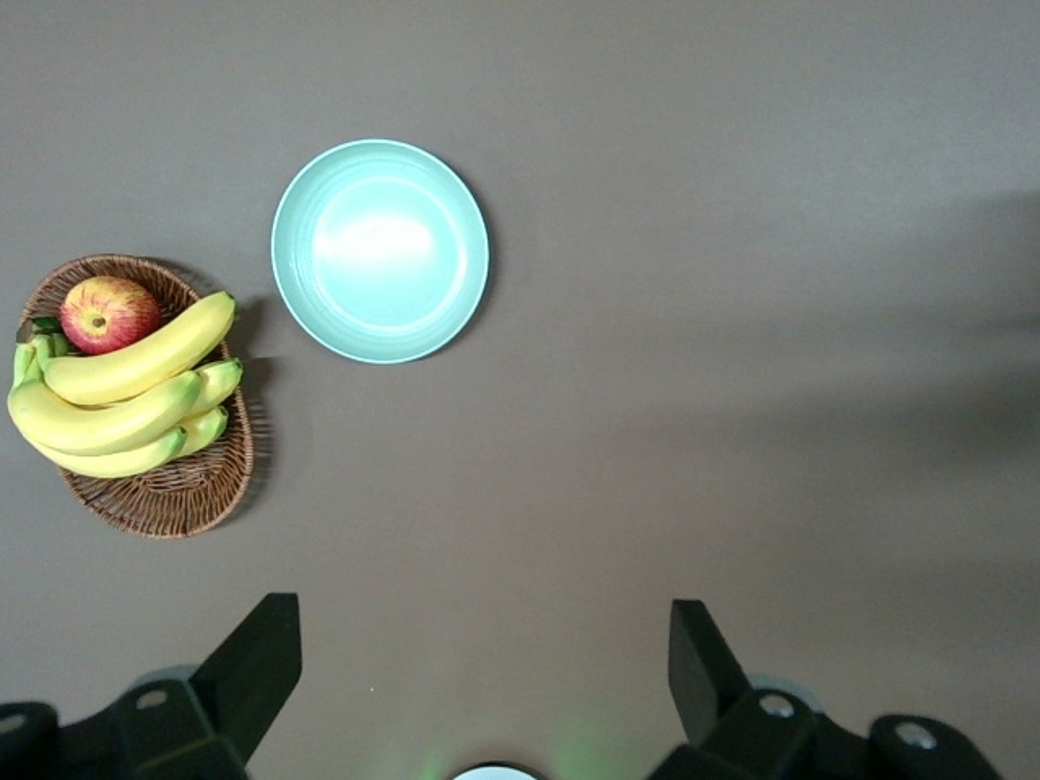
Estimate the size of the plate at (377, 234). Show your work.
Physical span ≈ 19.8 cm
Edges: (380, 140), (380, 363)
Apparent span = 363 - 140 = 223 px
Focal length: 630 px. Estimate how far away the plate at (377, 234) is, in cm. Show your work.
Distance = focal length * physical span / apparent span = 630 * 19.8 / 223 = 55.9 cm
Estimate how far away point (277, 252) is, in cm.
56.9
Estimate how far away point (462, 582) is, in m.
0.658
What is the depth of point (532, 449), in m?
0.625
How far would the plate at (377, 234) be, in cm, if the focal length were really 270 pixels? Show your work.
Distance = focal length * physical span / apparent span = 270 * 19.8 / 223 = 24.0 cm
